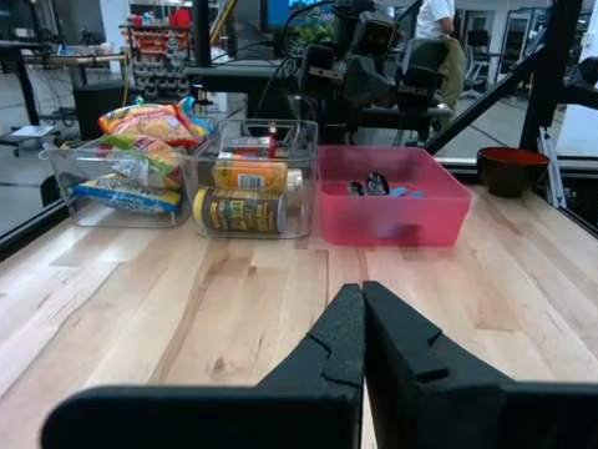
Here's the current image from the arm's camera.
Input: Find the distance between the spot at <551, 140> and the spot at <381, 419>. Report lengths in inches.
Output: 29.1
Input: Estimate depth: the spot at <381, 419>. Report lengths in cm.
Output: 7.9
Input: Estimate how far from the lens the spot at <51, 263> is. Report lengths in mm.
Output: 455
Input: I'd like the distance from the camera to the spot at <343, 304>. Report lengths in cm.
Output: 9.0
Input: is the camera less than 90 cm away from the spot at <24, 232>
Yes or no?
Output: yes
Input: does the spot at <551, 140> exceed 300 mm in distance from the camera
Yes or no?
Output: yes
